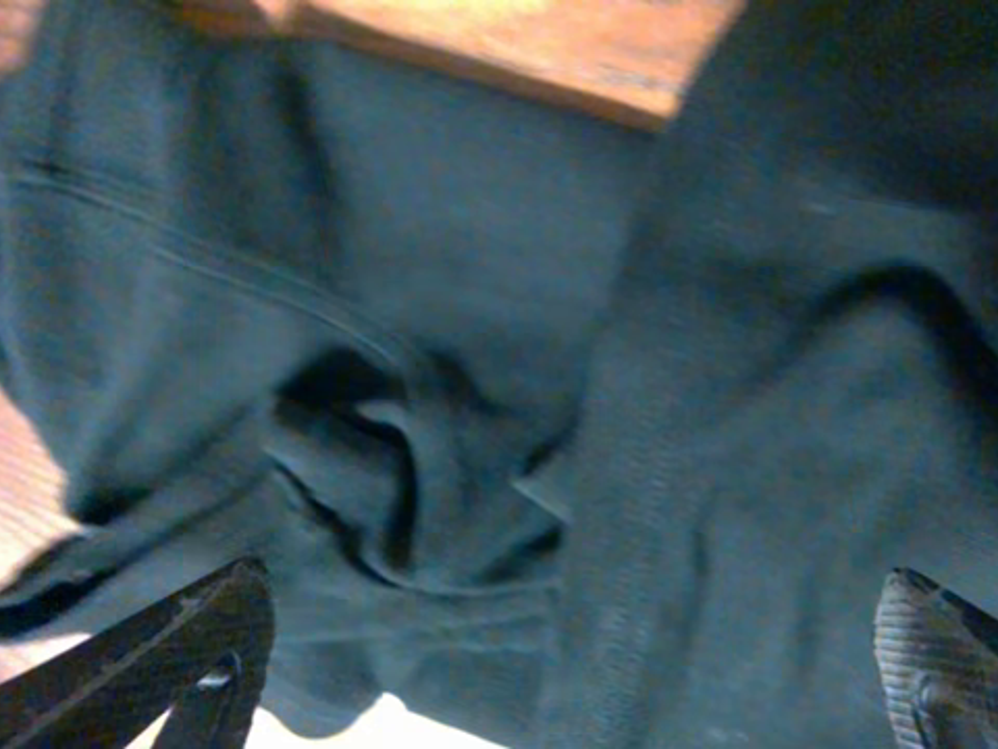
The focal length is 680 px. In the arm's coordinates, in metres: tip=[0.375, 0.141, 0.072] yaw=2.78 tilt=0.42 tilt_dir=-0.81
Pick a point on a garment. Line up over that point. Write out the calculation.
Garment: pixel (649, 354)
Spot straight below the gripper: (675, 473)
Offset right in the picture ≈ -0.008 m
Offset up in the picture ≈ 0.025 m
Picture right, in the arm's axes = (cos(yaw), sin(yaw)) = (cos(2.78), sin(2.78)) = (-0.935, 0.354)
Picture up, in the arm's axes = (-sin(yaw), cos(yaw)) = (-0.354, -0.935)
Move = offset right × picture right + offset up × picture up = -0.008 × (-0.935, 0.354) + 0.025 × (-0.354, -0.935) = (-0.001, -0.026) m
New position = tip + move = (0.375, 0.141) + (-0.001, -0.026) = (0.374, 0.115) m
Distance to move = √((-0.001)² + (-0.026)²) = 0.026 m
Lined up to begin with (within 0.02 m)? 0.026 ≥ 0.02, so no
